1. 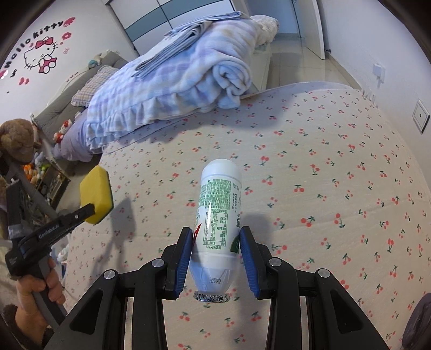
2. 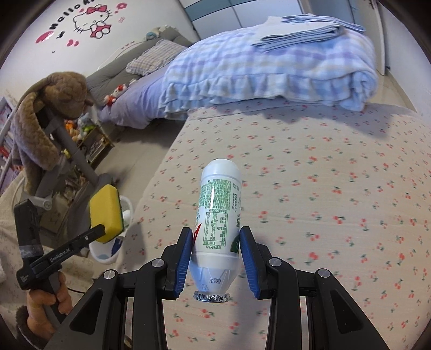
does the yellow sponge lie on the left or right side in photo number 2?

left

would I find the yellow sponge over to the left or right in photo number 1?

left

